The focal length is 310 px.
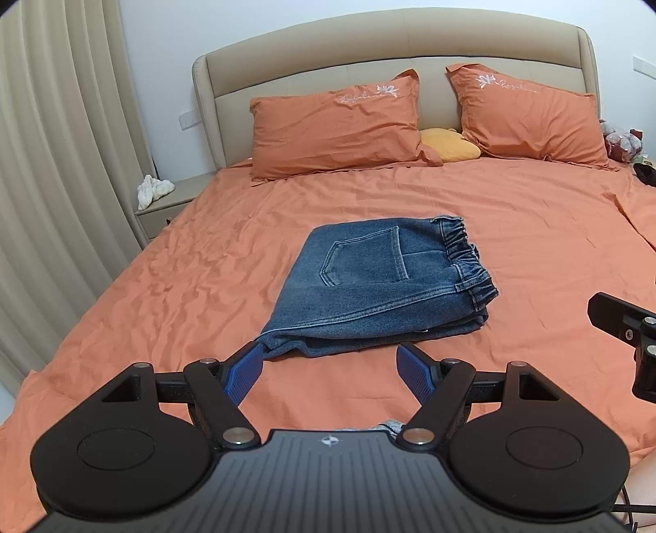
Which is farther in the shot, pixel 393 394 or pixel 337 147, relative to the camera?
pixel 337 147

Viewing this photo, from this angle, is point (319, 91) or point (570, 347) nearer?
point (570, 347)

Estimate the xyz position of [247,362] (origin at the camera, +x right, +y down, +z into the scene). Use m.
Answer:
(-0.031, 0.034, 0.112)

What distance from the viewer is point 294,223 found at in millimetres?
738

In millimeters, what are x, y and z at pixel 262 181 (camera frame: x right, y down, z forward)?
(-244, -342, 1085)

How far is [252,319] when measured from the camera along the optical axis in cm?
47.2

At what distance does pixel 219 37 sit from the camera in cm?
106.7

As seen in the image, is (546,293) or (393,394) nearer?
(393,394)

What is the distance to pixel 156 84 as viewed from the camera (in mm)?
1244

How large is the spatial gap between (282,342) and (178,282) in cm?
35.0

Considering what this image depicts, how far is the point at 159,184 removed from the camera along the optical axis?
1.427 m

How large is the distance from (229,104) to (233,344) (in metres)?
1.214

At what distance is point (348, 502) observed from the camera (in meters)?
0.042

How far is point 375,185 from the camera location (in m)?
0.871

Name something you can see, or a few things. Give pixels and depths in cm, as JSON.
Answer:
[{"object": "blue denim pants", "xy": [381, 283], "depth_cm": 42.3}, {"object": "orange bed sheet", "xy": [164, 295], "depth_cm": 56.8}]

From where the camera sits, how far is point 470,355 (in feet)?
1.147

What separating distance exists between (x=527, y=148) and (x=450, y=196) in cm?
49.6

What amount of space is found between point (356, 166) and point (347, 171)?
0.122 feet
